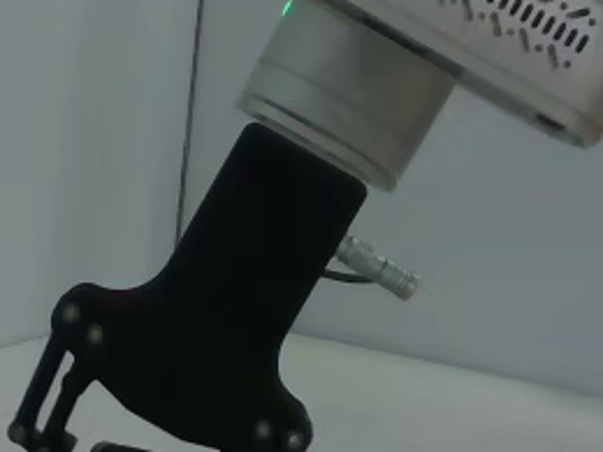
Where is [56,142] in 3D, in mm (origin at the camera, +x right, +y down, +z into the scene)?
(-143, -49, 819)

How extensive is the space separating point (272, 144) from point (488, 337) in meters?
0.55

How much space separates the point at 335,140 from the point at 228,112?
0.58m

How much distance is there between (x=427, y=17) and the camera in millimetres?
350

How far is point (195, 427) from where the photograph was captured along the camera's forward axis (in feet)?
1.30

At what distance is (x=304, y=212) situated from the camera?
1.264 feet

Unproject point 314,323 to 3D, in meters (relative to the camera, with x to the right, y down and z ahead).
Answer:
(0.009, 0.066, 0.956)

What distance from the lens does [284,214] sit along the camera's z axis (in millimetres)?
385

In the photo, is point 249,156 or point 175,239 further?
point 175,239

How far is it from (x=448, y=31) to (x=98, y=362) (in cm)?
13.4

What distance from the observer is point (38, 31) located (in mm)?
783

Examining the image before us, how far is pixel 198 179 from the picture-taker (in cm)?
97.2

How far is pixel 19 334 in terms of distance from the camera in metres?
0.82

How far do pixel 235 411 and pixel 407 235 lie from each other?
0.54 m

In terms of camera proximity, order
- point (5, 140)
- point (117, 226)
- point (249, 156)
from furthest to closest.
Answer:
point (117, 226) → point (5, 140) → point (249, 156)

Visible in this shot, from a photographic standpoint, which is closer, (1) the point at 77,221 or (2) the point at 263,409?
(2) the point at 263,409

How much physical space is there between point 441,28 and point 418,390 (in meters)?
0.52

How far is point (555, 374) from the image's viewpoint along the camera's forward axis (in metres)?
0.90

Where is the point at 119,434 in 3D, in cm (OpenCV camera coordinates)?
(-8.8, 10.2, 68.1)

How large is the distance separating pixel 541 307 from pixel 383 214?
0.379ft

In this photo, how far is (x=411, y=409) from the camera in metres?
0.80

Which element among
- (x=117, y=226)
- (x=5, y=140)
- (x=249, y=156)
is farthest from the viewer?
(x=117, y=226)

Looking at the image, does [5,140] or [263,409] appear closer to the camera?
[263,409]
